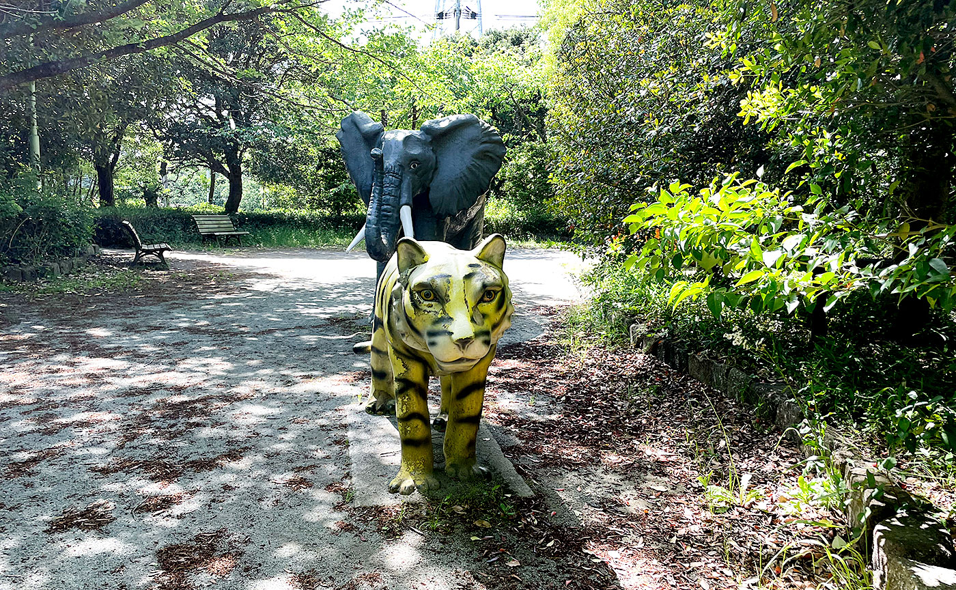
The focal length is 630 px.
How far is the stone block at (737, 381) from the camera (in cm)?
459.0
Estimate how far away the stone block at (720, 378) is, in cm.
487.9
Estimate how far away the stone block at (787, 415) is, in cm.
395.5
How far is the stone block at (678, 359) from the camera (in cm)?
557.8
